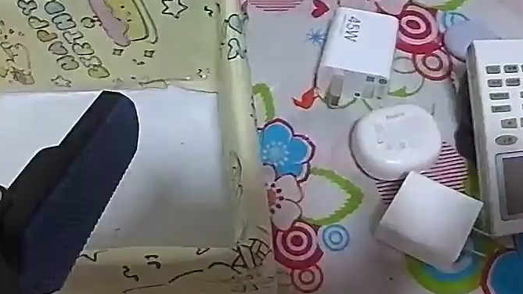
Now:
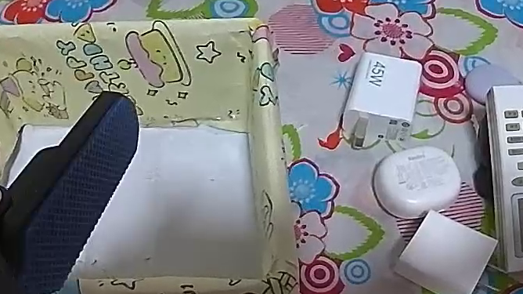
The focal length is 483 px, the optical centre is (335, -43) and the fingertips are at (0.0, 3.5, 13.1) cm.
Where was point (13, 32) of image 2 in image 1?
out of view
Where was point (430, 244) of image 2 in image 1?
[413, 209]
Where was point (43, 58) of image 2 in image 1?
[5, 19]
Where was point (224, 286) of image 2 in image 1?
[191, 256]
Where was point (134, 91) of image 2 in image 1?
[99, 51]
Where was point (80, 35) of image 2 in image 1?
out of view
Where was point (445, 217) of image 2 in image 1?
[427, 178]
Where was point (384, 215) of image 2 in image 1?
[362, 177]
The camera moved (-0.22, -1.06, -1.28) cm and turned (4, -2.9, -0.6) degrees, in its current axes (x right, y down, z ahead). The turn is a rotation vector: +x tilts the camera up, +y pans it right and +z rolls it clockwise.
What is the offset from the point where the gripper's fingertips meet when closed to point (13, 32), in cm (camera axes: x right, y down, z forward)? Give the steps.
Same point in image 1: out of view, so can't triangulate
Estimated depth ≈ 23.6 cm
Right of the camera ≈ -19.0 cm
Down from the camera ≈ 4.4 cm
Offset = (right, down, depth) - fingertips = (-19.0, 4.4, 23.6) - (0.0, 3.5, 13.1) = (-19.0, 0.9, 10.5) cm
Between the fingers? no
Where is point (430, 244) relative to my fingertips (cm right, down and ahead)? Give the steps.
Same point in image 1: (413, 209)
Lens distortion: too large to triangulate
Estimated depth ≈ 22.5 cm
Right of the camera ≈ 5.1 cm
Down from the camera ≈ 15.5 cm
Offset = (right, down, depth) - fingertips = (5.1, 15.5, 22.5) - (0.0, 3.5, 13.1) = (5.1, 12.0, 9.4) cm
Between the fingers? no
